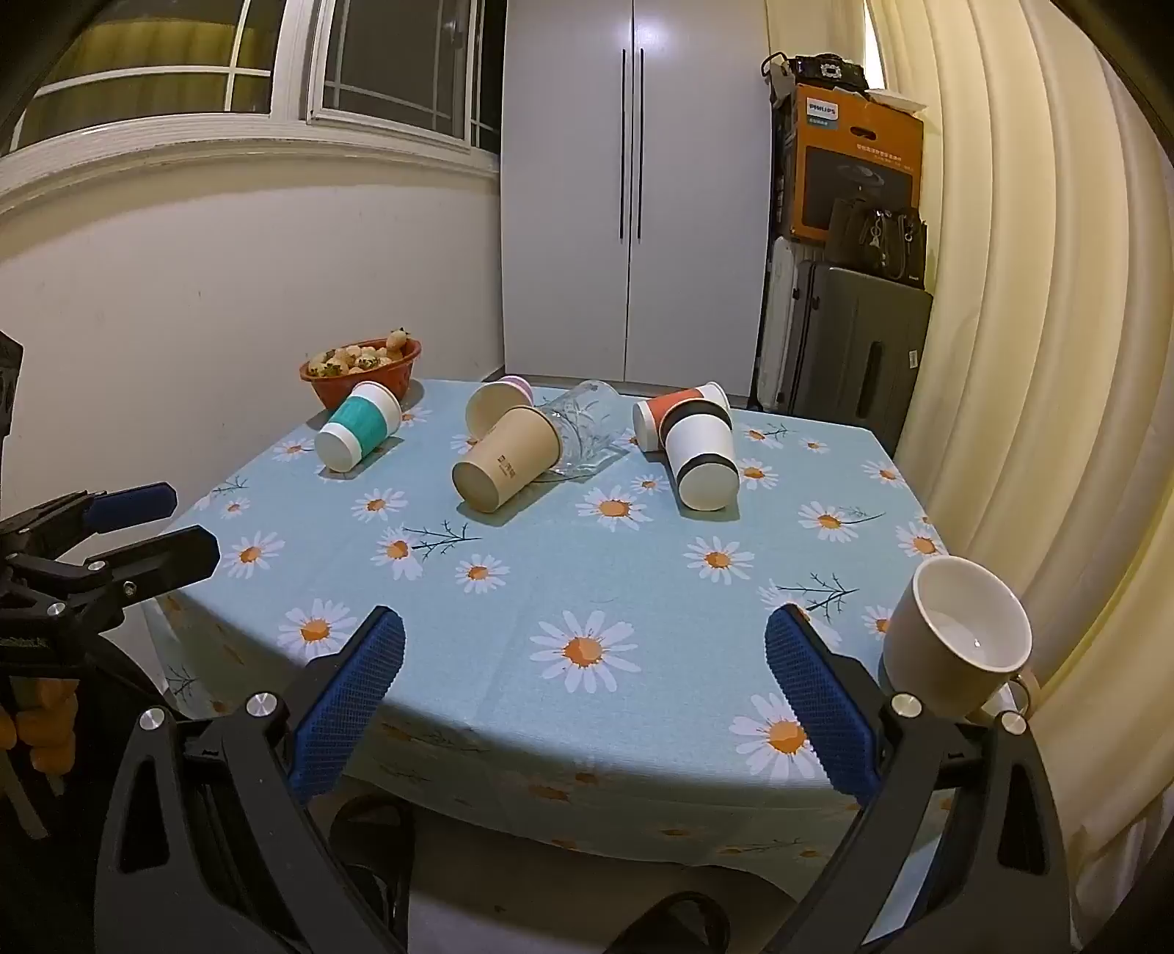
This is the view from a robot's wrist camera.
Operator: If a person has spotted the brown paper cup at <519, 448>, is looking rightward in the picture the right advice for finding the beige mug at <947, 664>?
Robot: yes
Operator: Counting pixel columns from the left edge, does the beige mug at <947, 664> sit in a lower-numbered column than the brown paper cup at <519, 448>?
Robot: no
